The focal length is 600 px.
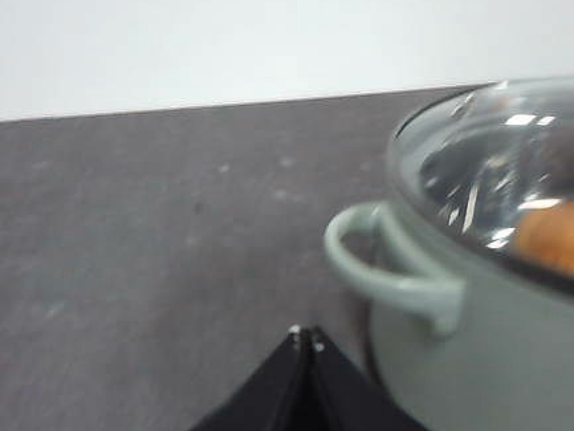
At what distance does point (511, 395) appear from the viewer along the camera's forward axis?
0.222 m

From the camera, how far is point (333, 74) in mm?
787

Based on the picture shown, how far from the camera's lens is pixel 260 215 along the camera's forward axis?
523mm

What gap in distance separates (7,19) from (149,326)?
1.560 ft

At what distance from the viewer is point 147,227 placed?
51.1cm

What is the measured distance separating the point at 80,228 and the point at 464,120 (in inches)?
13.00

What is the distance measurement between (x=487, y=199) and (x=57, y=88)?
0.570 metres

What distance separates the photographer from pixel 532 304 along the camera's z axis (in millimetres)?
202

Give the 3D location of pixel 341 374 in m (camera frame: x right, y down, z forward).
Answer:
(0.010, 0.028, 0.104)

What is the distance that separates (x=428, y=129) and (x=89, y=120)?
52.5 centimetres

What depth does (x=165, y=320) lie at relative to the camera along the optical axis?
40.4 cm

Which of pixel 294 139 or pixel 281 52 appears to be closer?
pixel 294 139

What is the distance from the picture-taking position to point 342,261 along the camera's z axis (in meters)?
0.239

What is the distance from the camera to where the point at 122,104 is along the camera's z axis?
76.0 centimetres

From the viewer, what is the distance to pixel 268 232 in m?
0.496

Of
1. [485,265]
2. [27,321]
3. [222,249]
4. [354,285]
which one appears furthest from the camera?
[222,249]

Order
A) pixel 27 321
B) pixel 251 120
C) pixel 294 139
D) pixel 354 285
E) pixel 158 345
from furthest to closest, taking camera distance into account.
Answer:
pixel 251 120
pixel 294 139
pixel 27 321
pixel 158 345
pixel 354 285

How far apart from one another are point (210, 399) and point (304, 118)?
449mm

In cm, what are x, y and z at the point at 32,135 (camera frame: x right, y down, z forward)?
(-29.0, -9.1, 70.3)

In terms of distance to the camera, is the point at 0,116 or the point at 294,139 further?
the point at 0,116

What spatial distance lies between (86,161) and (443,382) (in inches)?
19.26

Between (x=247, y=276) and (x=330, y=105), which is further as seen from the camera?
(x=330, y=105)

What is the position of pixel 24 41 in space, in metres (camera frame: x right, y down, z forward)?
(-0.301, -0.200, 0.710)
